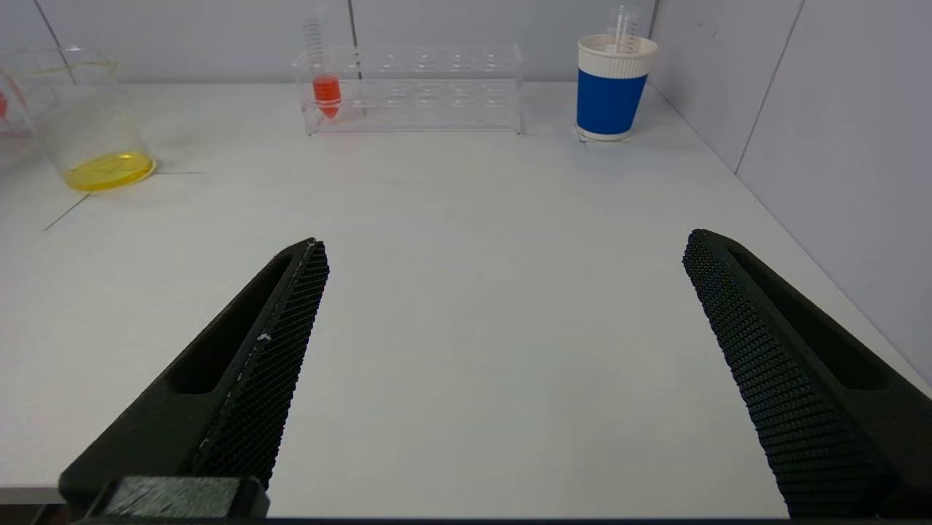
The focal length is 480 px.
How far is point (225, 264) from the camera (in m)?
0.344
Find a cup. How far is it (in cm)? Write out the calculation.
Position in the image: (613, 71)
Edge pixels: (615, 140), (618, 52)
Size in pixels = sqrt((618 - 615)^2 + (140 - 52)^2) = 88 px
Real size: about 8.8 cm
Depth = focal length * real size / size in pixels = 480 * 8.8 / 88 = 48.0 cm
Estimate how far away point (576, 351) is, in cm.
27.9
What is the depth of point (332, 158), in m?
0.475
